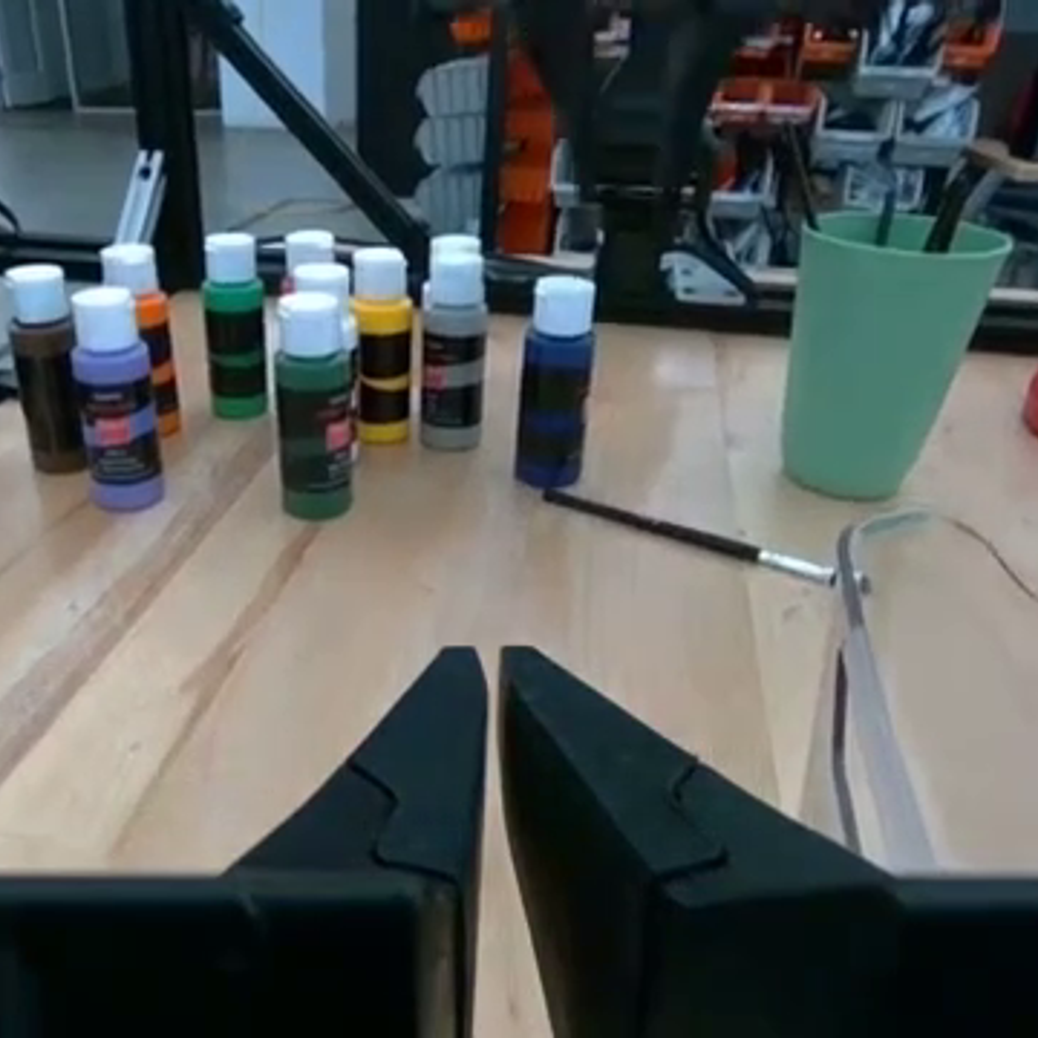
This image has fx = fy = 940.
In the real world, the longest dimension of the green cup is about 138 mm.
